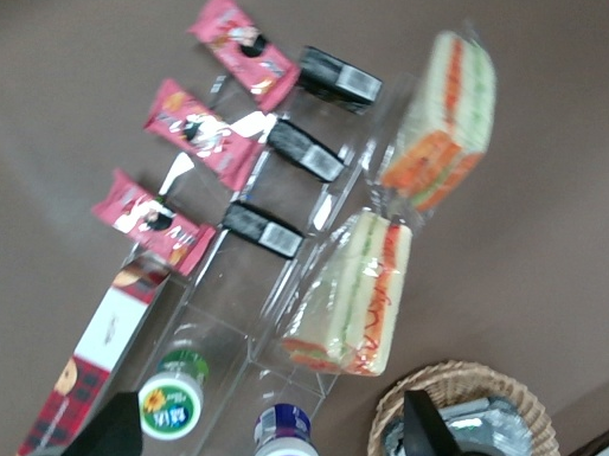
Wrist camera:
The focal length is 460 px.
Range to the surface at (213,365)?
Around 21.3 inches.
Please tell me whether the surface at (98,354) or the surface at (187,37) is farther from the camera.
The surface at (187,37).
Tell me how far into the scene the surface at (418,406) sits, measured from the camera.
Around 4.8 inches.
